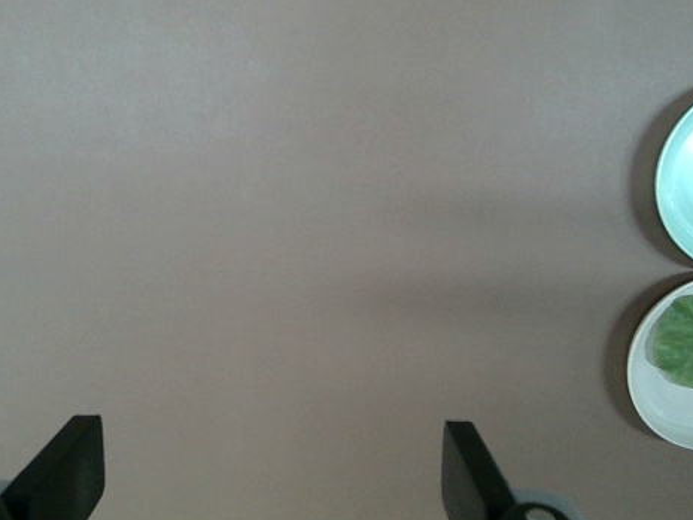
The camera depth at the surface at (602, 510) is 27 inches.
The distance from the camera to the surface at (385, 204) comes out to 24 inches.
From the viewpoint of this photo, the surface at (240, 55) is 22 inches away.
